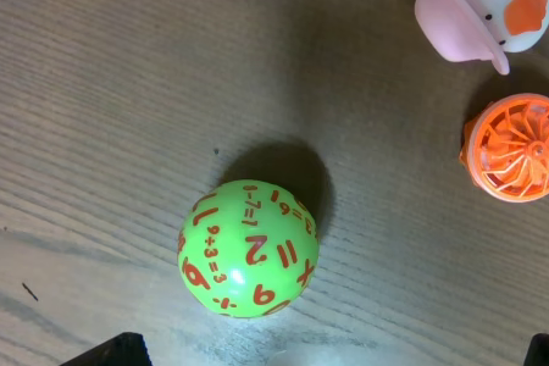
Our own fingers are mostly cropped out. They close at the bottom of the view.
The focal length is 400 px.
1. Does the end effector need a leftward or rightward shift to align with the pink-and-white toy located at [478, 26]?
right
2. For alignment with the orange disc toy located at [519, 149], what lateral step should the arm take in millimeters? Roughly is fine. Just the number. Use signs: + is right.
+90
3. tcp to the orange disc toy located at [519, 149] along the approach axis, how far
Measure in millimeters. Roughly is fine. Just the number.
110
